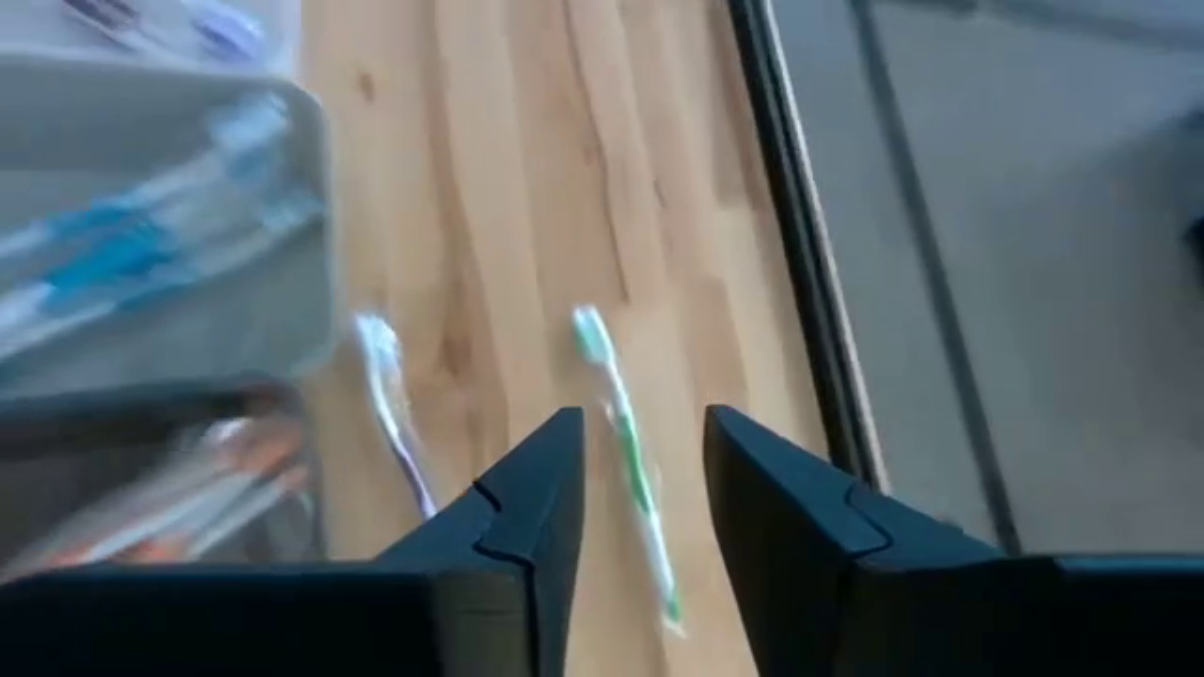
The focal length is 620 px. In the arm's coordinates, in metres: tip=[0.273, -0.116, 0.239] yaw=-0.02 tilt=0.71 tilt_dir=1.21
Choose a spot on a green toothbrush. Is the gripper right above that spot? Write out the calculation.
Green toothbrush: pixel (595, 345)
Where the gripper would land: (492, 496)
Gap right in the image ≈ 0.055 m
Gap up in the image ≈ 0.087 m
Image right, in the arm's axes = (cos(yaw), sin(yaw)) = (cos(-0.02), sin(-0.02)) = (1.000, -0.020)
Image up, in the arm's axes = (-sin(yaw), cos(yaw)) = (0.020, 1.000)
Move = gap right × image right + gap up × image up = 0.055 × (1.000, -0.020) + 0.087 × (0.020, 1.000) = (0.057, 0.086) m
New position = tip + move = (0.273, -0.116) + (0.057, 0.086) = (0.330, -0.030) m
Distance to move = √(0.057² + 0.086²) = 0.103 m
Lined up (within 0.02 m)? 0.103 ≥ 0.02, so no
